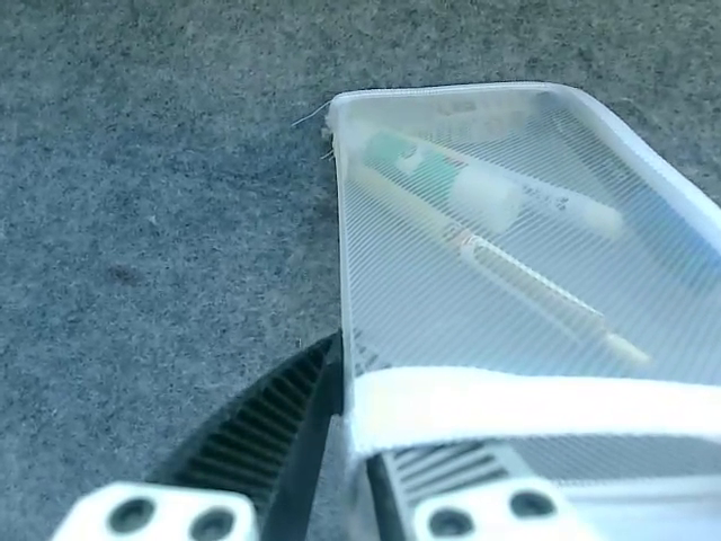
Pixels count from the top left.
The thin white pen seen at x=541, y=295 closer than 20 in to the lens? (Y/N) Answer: Y
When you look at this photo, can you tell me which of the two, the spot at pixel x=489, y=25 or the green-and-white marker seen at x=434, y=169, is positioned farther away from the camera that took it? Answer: The spot at pixel x=489, y=25 is farther.
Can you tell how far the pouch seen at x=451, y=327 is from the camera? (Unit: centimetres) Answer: About 23.1 cm from the camera.
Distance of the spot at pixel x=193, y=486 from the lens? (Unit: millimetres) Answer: The spot at pixel x=193, y=486 sits about 81 mm away.
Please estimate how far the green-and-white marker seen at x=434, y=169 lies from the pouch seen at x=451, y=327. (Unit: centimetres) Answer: About 8.2 cm, straight-line.
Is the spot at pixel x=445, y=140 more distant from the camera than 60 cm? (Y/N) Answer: N
